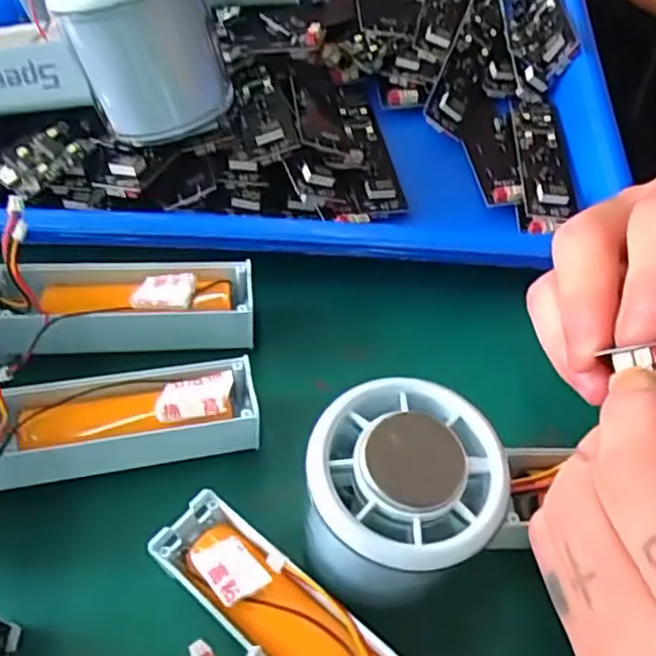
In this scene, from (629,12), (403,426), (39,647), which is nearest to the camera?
(403,426)

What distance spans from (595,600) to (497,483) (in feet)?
0.15

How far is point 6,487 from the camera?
0.23m

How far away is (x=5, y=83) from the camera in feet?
0.95

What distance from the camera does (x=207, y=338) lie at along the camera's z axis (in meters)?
0.28

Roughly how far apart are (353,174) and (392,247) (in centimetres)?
5.8

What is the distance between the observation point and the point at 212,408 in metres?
0.23

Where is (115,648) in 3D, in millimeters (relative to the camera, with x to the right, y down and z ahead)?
(-69, 104, 218)

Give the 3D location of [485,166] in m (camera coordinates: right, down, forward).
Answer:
(0.076, -0.078, 0.326)

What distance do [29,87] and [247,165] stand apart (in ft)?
0.31

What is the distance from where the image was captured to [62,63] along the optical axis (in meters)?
0.28

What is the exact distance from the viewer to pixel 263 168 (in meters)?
0.30

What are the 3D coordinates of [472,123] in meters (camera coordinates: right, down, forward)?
(0.072, -0.102, 0.338)

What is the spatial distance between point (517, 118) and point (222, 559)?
25.4cm

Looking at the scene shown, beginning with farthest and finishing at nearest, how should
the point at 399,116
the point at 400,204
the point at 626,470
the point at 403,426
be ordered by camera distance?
the point at 399,116 → the point at 400,204 → the point at 403,426 → the point at 626,470

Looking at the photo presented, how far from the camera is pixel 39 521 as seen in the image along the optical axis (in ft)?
0.77

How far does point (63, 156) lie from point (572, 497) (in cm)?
25.2

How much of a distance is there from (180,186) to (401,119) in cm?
12.9

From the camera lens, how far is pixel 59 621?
0.728 ft

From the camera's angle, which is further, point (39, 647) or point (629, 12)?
point (629, 12)

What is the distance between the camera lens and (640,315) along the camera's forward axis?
181mm

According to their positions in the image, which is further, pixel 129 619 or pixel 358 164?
pixel 358 164

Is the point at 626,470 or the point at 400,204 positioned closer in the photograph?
the point at 626,470
